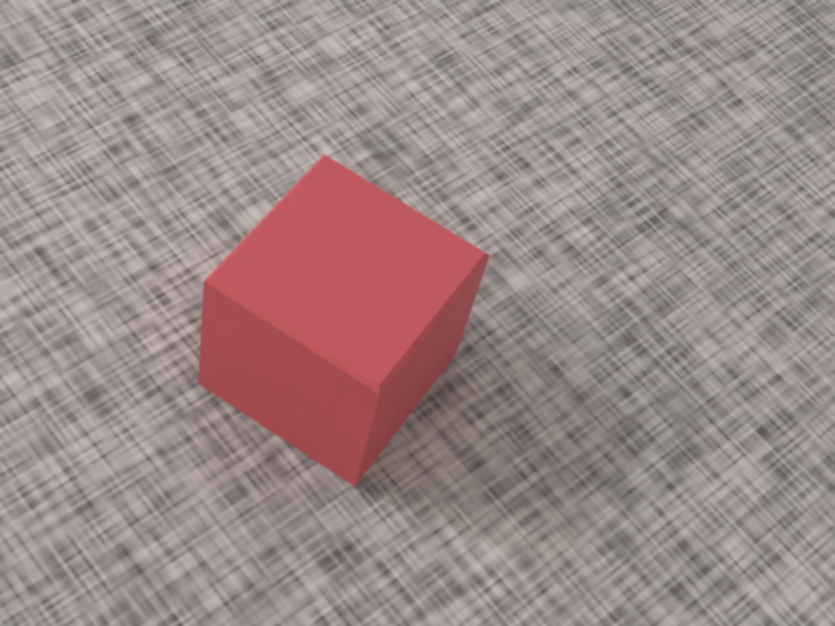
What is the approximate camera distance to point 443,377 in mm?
456

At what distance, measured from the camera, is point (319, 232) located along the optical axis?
0.41 meters

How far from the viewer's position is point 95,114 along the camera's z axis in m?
0.49

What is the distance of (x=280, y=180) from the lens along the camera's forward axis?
489 mm

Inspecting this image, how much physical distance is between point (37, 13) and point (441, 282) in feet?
0.67

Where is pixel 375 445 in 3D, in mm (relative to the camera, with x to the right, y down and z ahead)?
(-12, 39, 421)

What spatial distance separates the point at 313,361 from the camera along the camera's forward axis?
39.0 centimetres

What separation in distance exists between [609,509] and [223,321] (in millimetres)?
132

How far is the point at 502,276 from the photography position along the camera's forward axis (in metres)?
0.48

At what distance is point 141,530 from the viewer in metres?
0.41

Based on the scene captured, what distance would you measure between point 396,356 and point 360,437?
3.1 cm

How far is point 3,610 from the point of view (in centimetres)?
39.3

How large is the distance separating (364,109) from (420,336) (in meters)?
0.14

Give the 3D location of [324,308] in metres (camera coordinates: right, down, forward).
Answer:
(-0.025, -0.001, 0.393)

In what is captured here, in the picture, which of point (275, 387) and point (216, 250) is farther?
point (216, 250)

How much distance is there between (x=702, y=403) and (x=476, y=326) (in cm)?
7.8

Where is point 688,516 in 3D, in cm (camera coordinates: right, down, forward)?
(8.4, 6.3, 44.3)

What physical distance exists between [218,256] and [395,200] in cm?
7.8

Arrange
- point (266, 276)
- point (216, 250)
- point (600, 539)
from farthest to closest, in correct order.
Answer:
point (216, 250), point (600, 539), point (266, 276)

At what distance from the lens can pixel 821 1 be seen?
22.93 inches

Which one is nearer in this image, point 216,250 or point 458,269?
point 458,269

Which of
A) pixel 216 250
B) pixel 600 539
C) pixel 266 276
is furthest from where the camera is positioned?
pixel 216 250
